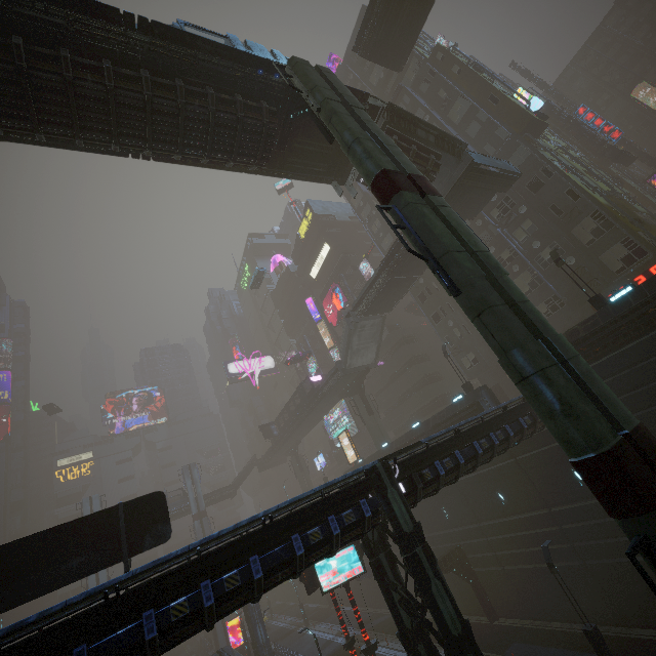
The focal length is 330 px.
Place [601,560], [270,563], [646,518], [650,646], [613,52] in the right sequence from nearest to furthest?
[646,518]
[270,563]
[650,646]
[601,560]
[613,52]

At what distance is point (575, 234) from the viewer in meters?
26.5

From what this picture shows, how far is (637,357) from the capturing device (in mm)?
15586

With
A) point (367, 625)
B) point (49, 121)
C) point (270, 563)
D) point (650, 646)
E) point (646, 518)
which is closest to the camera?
point (646, 518)

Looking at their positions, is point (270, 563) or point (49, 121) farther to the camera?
point (49, 121)

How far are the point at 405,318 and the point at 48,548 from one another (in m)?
44.4

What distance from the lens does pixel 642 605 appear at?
16.8 metres

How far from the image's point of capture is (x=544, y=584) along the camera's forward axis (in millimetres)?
20828

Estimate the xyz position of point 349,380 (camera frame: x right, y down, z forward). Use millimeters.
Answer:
(2659, 6679, 41500)

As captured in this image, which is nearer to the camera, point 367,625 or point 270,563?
point 270,563

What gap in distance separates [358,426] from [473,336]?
26646mm

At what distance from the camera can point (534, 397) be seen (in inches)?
280

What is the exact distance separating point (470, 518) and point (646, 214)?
3191 cm

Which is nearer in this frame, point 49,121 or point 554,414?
point 554,414

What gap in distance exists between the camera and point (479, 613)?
999 inches

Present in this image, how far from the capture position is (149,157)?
677 inches

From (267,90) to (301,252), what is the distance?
4687 cm

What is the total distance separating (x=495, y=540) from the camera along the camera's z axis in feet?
75.9

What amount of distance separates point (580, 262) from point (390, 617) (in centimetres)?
3728

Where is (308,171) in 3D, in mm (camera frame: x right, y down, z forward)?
(-1276, -9978, 20938)

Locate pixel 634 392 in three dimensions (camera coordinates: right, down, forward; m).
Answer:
(14.81, 3.09, 15.83)

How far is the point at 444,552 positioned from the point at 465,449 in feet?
53.2

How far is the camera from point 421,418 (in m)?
43.8
